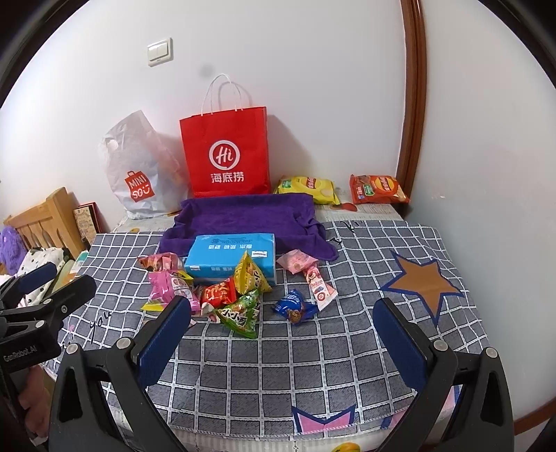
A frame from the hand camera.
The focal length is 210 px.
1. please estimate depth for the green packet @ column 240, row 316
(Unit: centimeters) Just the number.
27.8
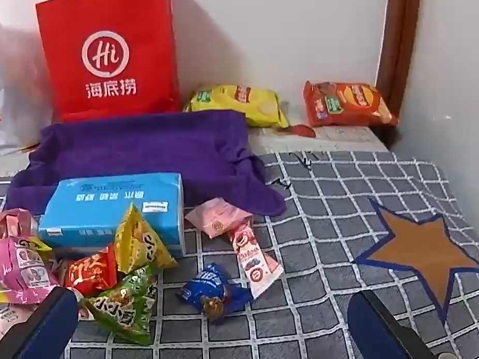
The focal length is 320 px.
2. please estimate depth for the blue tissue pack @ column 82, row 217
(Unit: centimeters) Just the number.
31.4
